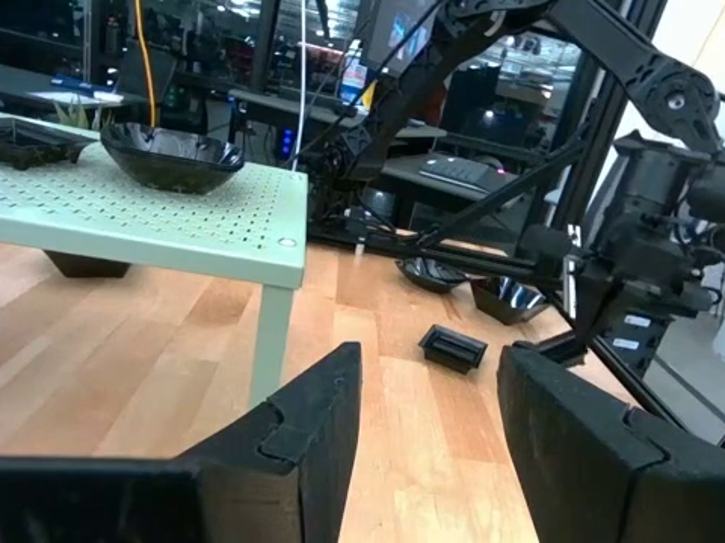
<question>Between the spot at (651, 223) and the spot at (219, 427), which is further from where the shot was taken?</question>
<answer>spot at (651, 223)</answer>
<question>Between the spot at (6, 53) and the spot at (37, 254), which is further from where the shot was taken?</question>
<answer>spot at (6, 53)</answer>
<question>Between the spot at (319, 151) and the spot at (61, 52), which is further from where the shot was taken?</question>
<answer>spot at (61, 52)</answer>
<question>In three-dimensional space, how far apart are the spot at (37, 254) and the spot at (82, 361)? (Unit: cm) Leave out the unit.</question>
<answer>21.0</answer>
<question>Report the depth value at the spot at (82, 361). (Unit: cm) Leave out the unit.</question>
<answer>36.7</answer>
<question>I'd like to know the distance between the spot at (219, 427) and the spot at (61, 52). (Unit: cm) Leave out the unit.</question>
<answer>257.3</answer>
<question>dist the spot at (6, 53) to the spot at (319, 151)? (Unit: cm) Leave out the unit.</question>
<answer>231.9</answer>
